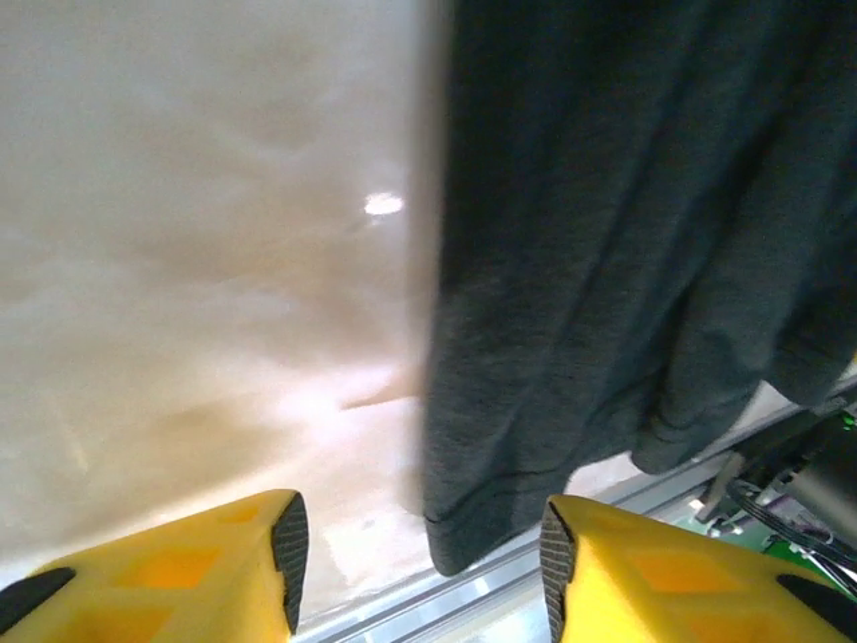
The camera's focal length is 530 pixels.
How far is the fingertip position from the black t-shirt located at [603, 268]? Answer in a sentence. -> The gap between the jaw tips and the black t-shirt located at [603, 268] is about 6.4 cm.
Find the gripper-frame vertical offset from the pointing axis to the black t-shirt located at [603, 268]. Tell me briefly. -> You'd move 3.3 cm up.
